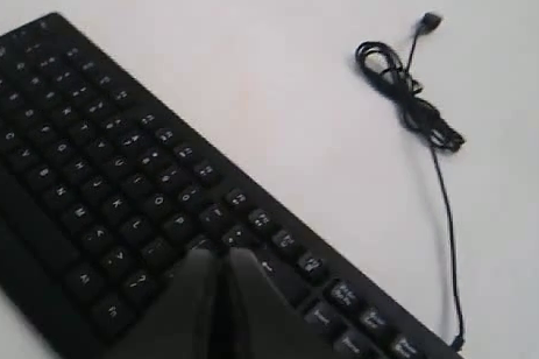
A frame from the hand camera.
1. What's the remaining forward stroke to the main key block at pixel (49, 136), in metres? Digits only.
0.244
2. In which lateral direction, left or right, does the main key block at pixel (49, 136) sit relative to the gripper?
left
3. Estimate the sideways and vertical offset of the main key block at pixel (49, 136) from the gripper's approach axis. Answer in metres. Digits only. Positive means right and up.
-0.100, -0.038
